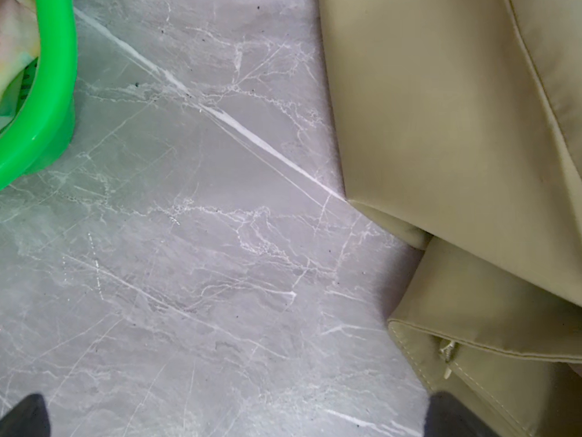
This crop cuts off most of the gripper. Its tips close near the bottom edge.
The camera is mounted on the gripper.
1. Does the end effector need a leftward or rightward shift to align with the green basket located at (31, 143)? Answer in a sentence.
To center on the green basket located at (31, 143), the arm must translate left.
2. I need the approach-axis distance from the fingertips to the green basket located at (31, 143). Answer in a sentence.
Along the gripper's pointing direction, the green basket located at (31, 143) lies ahead of the fingertips by 9.2 cm.
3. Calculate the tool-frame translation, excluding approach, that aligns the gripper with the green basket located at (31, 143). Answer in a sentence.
It's 8.8 cm to the left and 3.2 cm up in the gripper's frame.
